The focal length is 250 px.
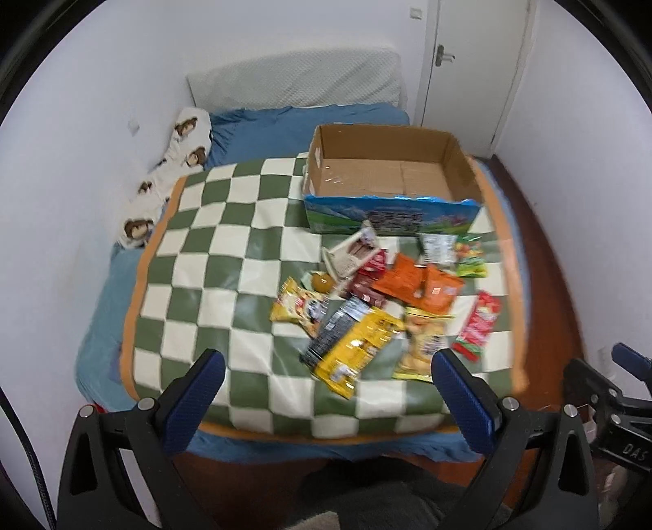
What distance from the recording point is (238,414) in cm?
31.5

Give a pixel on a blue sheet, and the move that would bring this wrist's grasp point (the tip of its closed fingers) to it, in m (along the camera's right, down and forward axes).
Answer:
[265,130], offset (-0.390, -0.909, 1.107)

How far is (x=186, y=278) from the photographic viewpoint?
38.9 centimetres

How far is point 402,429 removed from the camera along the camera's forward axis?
1.002 feet

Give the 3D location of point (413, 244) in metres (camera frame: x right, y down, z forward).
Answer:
(0.140, -0.065, 0.418)

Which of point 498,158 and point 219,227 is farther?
point 498,158

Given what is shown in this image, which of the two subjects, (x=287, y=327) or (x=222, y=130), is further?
(x=222, y=130)

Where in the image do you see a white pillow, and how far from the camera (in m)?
[294,77], 1.177 m

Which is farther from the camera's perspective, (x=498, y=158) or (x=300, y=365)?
(x=498, y=158)

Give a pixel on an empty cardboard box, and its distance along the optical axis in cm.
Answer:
[387,175], 51.2 cm

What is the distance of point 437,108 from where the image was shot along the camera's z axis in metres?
1.287

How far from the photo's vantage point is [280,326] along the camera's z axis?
366mm

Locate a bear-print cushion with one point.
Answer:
(171, 162)

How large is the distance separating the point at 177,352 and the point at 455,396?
0.398m

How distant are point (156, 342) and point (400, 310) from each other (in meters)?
0.406

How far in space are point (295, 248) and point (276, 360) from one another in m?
0.191

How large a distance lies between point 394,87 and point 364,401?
5.448 feet

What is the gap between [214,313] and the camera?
36.9 cm

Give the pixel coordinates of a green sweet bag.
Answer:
(470,254)

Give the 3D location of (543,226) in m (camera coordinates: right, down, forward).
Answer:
(1.526, -0.399, 1.321)

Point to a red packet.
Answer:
(476,326)

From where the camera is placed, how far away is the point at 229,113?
4.309 ft

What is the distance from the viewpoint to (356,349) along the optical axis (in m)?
0.339
